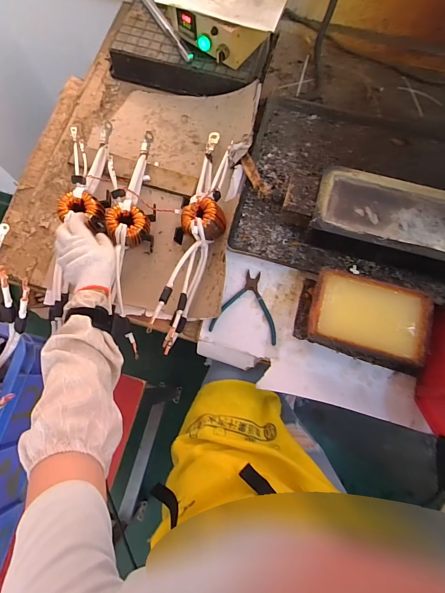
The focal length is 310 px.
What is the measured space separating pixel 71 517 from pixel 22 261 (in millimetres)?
571

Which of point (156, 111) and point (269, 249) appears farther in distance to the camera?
point (156, 111)

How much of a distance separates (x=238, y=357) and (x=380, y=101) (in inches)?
28.24

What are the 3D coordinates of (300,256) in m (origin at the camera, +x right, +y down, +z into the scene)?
(0.160, -0.082, 0.642)

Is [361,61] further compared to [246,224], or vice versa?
[361,61]

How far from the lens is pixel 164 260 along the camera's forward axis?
2.205ft

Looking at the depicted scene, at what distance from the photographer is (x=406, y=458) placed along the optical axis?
1.181 m

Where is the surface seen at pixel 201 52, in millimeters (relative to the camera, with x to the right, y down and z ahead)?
(-50, -570, 730)

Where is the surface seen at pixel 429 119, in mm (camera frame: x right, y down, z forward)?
(486, -416, 736)

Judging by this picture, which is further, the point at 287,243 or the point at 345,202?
the point at 287,243

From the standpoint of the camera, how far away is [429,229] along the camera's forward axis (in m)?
0.566

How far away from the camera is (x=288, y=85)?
0.768 metres

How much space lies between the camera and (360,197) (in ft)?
1.918

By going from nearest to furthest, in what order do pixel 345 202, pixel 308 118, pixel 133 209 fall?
pixel 345 202 → pixel 133 209 → pixel 308 118

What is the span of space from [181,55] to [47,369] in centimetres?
73.5

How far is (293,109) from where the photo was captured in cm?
72.3

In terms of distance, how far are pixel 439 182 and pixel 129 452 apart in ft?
3.764

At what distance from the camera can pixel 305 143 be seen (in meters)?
0.725

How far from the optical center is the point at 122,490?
1.017 m

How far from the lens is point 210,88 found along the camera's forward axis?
74.0 centimetres

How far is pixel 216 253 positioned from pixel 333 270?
231 millimetres

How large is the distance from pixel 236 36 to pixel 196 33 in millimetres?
108

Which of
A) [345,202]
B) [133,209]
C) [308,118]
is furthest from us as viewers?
[308,118]
